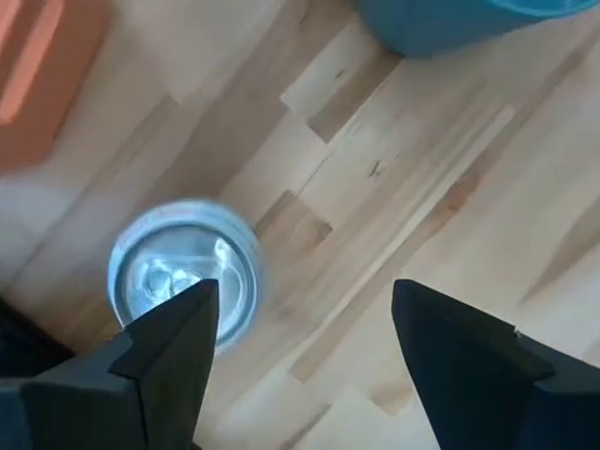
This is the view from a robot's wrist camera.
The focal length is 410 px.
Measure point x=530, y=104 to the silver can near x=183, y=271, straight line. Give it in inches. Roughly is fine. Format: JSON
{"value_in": 11}

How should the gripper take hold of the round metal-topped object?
Gently, around its sides

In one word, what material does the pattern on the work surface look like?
Wood

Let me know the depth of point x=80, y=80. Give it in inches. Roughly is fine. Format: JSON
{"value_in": 10}

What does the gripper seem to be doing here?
Reaching to pick something up

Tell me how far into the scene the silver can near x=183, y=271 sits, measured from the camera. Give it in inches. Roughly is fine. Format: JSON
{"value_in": 6}

